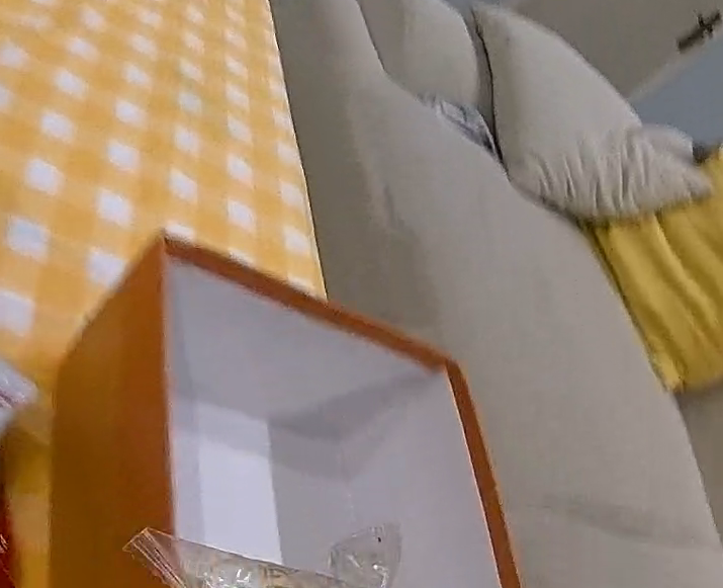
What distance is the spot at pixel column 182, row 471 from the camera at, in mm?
Roughly 400 millimetres from the viewpoint.
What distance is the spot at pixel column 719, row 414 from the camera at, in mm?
Roughly 1143 millimetres from the viewpoint.
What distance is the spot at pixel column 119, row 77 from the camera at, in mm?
Roughly 600 millimetres from the viewpoint.
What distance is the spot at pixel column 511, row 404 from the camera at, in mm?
Roughly 759 millimetres from the viewpoint.
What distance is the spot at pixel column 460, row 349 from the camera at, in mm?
Roughly 772 millimetres from the viewpoint.
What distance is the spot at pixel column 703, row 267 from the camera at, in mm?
Roughly 1187 millimetres from the viewpoint.
